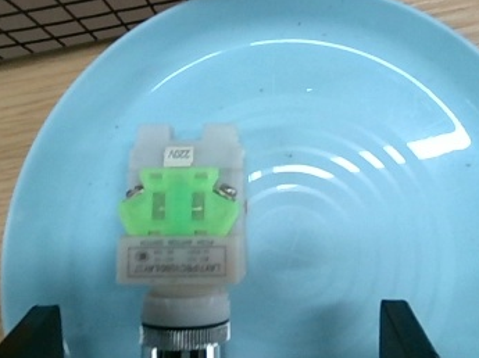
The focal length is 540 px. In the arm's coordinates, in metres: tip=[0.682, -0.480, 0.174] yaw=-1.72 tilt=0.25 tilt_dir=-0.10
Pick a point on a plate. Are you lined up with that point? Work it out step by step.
Plate: pixel (406, 231)
Where the gripper would land: (224, 314)
Gap right in the picture ~ 0.062 m
Gap up in the picture ~ 0.023 m
Picture right, in the arm's axes = (cos(yaw), sin(yaw)) = (cos(-1.72), sin(-1.72)) = (-0.149, -0.989)
Picture up, in the arm's axes = (-sin(yaw), cos(yaw)) = (0.989, -0.149)
Move = gap right * picture right + gap up * picture up = 0.062 * (-0.149, -0.989) + 0.023 * (0.989, -0.149) = (0.014, -0.065) m
New position = tip + move = (0.682, -0.480) + (0.014, -0.065) = (0.696, -0.545) m
Length of the move = sqrt(0.014**2 + (-0.065)**2) = 0.066 m
Lined up (within 0.02 m)? 0.066 >= 0.02, so no
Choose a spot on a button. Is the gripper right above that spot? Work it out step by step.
Button: pixel (183, 246)
Where the gripper would land: (224, 314)
Gap right in the picture ~ -0.011 m
Gap up in the picture ~ 0.022 m
Picture right, in the arm's axes = (cos(yaw), sin(yaw)) = (cos(-1.72), sin(-1.72)) = (-0.149, -0.989)
Picture up, in the arm's axes = (-sin(yaw), cos(yaw)) = (0.989, -0.149)
Move = gap right * picture right + gap up * picture up = -0.011 * (-0.149, -0.989) + 0.022 * (0.989, -0.149) = (0.023, 0.008) m
New position = tip + move = (0.682, -0.480) + (0.023, 0.008) = (0.705, -0.472) m
Length of the move = sqrt(0.023**2 + 0.008**2) = 0.024 m
Lined up (within 0.02 m)? 0.024 >= 0.02, so no
